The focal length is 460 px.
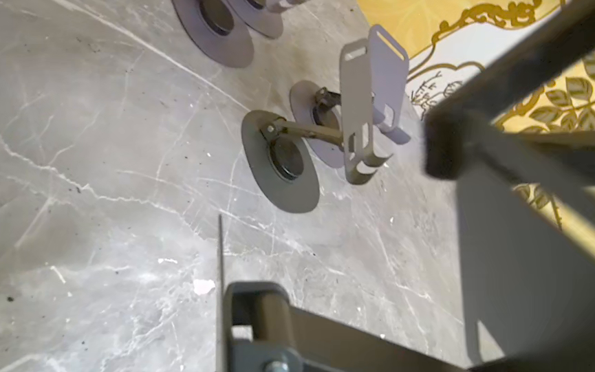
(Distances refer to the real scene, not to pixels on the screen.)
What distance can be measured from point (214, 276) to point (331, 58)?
0.324 meters

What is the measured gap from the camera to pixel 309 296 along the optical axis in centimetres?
32.0

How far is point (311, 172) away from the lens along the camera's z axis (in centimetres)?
38.8

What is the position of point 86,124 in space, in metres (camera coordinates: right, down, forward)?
(-0.112, -0.031, 0.230)

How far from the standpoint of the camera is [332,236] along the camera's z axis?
14.75 inches

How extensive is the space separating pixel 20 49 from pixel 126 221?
0.097 m

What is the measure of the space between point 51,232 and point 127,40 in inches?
5.41

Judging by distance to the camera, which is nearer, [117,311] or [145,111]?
[117,311]

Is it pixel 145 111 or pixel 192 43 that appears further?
pixel 192 43

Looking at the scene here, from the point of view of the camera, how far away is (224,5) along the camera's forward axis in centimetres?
37.7

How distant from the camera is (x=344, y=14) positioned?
1.998 ft

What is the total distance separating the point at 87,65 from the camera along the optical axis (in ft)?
0.807

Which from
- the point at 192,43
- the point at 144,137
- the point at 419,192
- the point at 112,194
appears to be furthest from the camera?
the point at 419,192

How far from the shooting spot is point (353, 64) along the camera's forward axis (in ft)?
1.004

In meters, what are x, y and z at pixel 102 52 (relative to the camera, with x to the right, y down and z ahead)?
(-0.115, -0.073, 0.260)

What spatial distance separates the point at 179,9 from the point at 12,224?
209 mm

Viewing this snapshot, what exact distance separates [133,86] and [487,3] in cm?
54.2

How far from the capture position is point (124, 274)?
21.2 cm

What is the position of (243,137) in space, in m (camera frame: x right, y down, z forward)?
(-0.041, -0.033, 0.332)

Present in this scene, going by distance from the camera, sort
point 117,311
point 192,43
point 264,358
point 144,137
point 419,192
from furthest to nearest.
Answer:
point 419,192, point 192,43, point 144,137, point 117,311, point 264,358

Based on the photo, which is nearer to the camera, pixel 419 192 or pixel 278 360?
pixel 278 360

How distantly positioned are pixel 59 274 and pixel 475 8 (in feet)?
2.081

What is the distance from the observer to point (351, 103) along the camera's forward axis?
30.3cm
